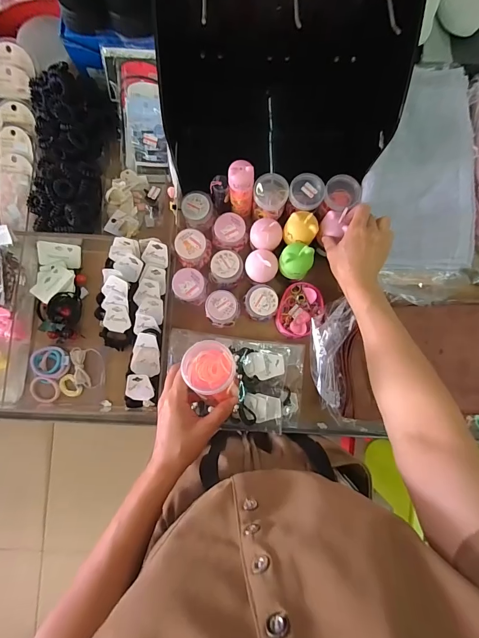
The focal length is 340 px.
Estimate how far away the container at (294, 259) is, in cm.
54.0
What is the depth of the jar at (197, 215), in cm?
59.6
